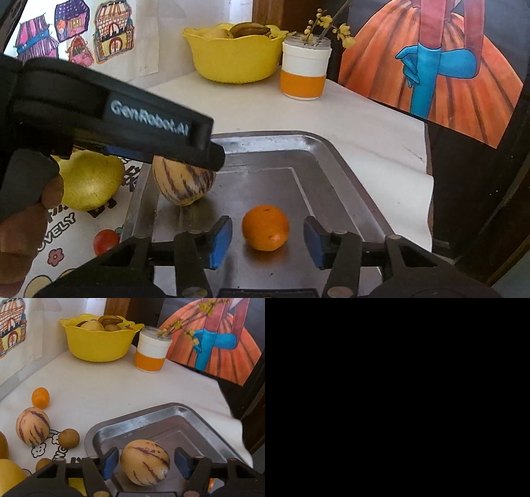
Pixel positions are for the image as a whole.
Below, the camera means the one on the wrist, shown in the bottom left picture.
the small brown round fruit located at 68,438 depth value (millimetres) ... 170
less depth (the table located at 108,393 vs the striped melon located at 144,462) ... striped melon
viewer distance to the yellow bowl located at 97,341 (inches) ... 11.5
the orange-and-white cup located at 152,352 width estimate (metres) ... 0.075
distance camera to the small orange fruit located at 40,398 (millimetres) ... 197
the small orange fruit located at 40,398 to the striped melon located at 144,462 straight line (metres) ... 0.191
